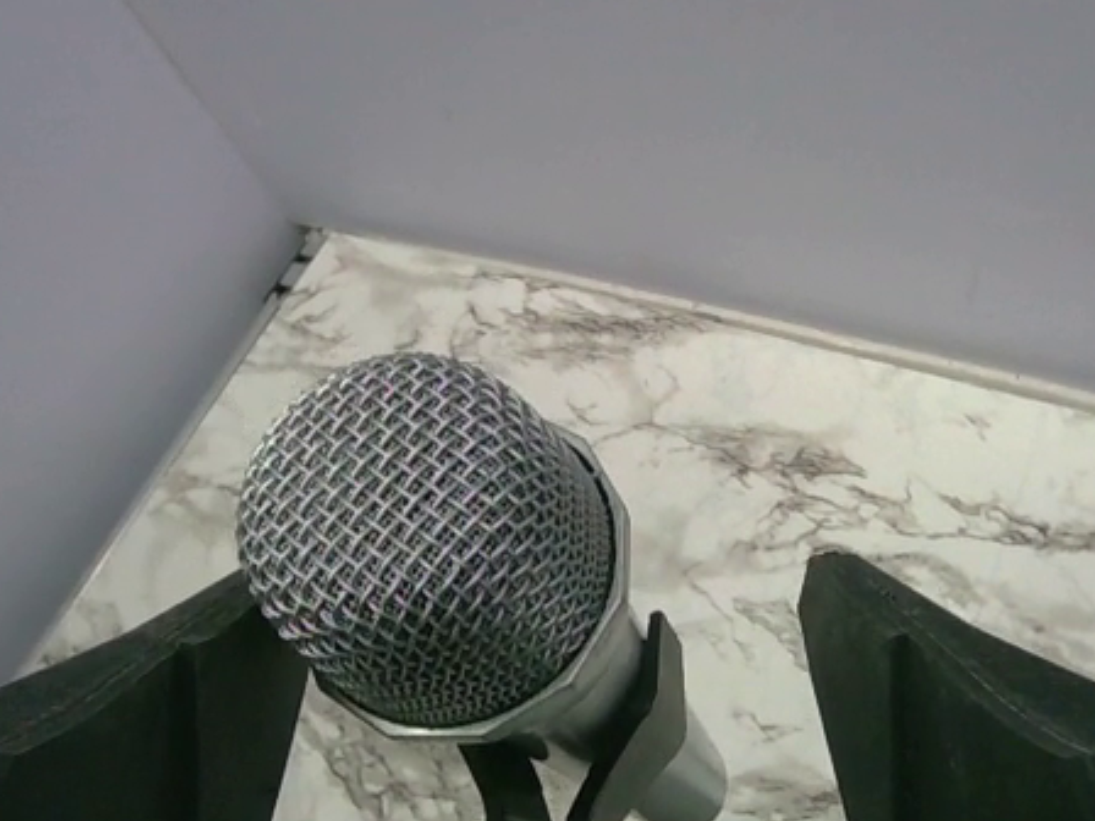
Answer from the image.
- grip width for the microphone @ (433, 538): 2.0 inches.
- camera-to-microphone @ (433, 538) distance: 4.3 inches.
